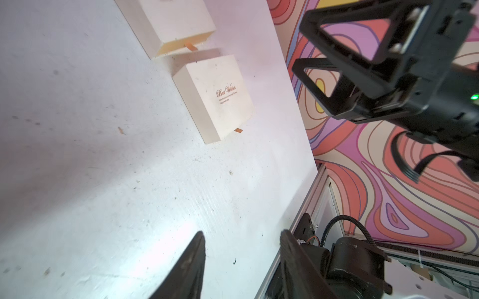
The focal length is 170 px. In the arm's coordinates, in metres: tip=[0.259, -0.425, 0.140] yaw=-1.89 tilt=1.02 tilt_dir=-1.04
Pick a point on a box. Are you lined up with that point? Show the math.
Box: pixel (208, 81)
Where the gripper would land, going straight down: (154, 216)
Error right in the picture ≈ 0.034 m
Error up in the picture ≈ 0.149 m
Picture right, in the arm's axes = (cos(yaw), sin(yaw)) = (cos(-1.89), sin(-1.89)) = (-0.314, -0.949)
Picture up, in the arm's axes = (-sin(yaw), cos(yaw)) = (0.949, -0.314)
Move = error right * picture right + error up * picture up = 0.034 * (-0.314, -0.949) + 0.149 * (0.949, -0.314) = (0.131, -0.079) m
New position = tip + move = (0.259, -0.425) + (0.131, -0.079) = (0.390, -0.504) m
Distance to move = sqrt(0.131^2 + (-0.079)^2) = 0.153 m
Lined up (within 0.02 m)? 0.153 >= 0.02, so no
